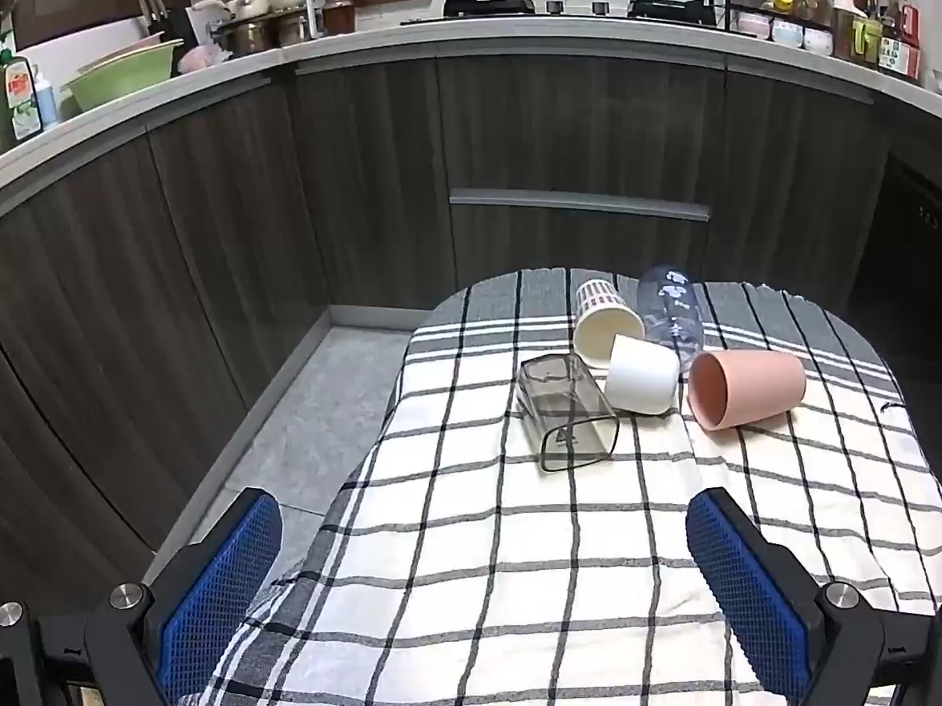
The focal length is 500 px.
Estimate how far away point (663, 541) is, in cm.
34.5
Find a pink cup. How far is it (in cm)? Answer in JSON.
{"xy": [736, 389], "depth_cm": 38.9}
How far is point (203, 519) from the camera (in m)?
0.891
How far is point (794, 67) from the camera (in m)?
0.729
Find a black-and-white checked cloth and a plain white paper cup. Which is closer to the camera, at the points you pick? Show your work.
Black-and-white checked cloth: pixel (499, 652), depth ~ 28.4 cm
Plain white paper cup: pixel (642, 377), depth ~ 42.3 cm
Comparison: 28.4 < 42.3
Closer: black-and-white checked cloth
